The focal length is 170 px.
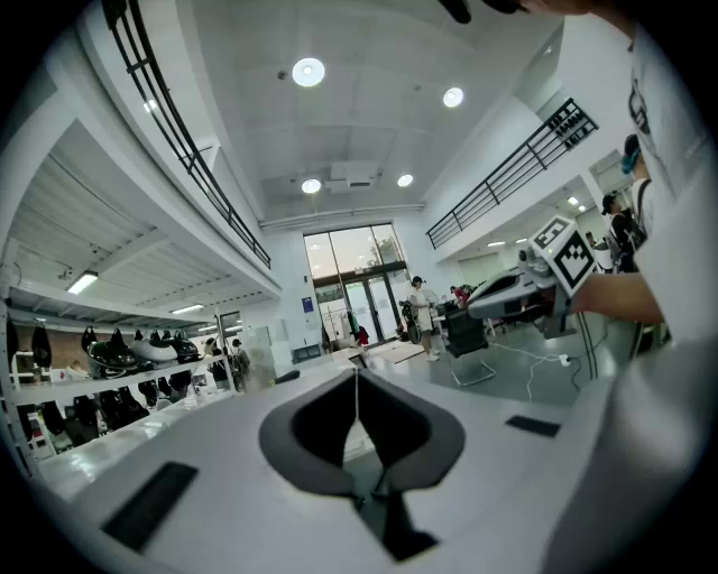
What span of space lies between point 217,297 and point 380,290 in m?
5.023

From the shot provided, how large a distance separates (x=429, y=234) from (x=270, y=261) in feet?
19.064

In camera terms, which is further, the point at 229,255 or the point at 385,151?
the point at 385,151

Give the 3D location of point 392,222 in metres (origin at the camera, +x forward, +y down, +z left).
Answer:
(6.276, -2.511, -1.409)

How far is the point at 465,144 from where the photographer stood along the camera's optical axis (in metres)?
3.611

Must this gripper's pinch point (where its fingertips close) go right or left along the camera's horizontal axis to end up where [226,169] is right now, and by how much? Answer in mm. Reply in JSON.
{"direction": "left", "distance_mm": 2737}

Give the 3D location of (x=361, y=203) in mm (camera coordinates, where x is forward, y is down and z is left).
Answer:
(5788, -3045, -211)

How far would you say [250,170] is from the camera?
3.536m

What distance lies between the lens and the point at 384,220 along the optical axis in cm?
610.3

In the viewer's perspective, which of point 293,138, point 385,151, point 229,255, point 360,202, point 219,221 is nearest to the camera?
point 219,221

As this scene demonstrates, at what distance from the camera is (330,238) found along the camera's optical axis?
574.1 cm

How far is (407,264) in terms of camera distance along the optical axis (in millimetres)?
5855

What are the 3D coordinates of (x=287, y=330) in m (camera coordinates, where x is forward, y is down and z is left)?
(4.562, 1.254, 1.955)

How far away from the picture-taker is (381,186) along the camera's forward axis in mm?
5518

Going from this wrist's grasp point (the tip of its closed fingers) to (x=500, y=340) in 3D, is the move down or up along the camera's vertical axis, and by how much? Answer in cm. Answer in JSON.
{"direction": "down", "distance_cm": 95.8}

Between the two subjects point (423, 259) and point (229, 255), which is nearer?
point (229, 255)

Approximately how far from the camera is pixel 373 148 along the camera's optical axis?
13.157ft

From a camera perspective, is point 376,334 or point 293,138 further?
point 376,334

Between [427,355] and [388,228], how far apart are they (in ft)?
16.294

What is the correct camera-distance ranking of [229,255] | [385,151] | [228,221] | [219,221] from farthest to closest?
1. [385,151]
2. [228,221]
3. [229,255]
4. [219,221]

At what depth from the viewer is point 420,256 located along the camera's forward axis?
594.7 cm

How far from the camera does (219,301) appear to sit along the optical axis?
4210mm

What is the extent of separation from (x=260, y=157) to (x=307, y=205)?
7.255 feet

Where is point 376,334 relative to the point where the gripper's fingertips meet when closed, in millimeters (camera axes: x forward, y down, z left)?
(5198, 1506, -650)

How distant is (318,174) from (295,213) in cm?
149.2

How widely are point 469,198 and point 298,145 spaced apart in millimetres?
4983

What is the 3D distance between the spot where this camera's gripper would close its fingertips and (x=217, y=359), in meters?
2.093
